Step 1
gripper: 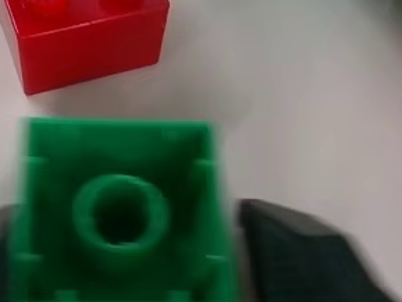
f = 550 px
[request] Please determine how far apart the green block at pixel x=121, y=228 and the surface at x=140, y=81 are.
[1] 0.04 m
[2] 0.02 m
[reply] 1
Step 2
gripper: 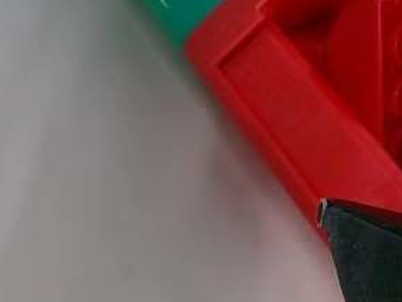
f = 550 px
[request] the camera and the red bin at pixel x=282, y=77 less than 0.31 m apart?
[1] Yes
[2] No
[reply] 1
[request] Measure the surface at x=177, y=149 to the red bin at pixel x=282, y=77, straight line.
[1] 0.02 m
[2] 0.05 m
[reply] 2
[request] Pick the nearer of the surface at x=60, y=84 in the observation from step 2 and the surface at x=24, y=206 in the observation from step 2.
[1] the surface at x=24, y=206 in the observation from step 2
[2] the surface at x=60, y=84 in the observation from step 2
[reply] 1
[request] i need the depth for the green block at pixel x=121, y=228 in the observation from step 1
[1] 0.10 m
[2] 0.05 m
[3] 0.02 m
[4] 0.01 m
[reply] 1
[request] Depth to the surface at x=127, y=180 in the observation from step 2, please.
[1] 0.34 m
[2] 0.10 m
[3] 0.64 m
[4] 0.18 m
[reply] 4
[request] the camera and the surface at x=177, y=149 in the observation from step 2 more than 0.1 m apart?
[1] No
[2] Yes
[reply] 2
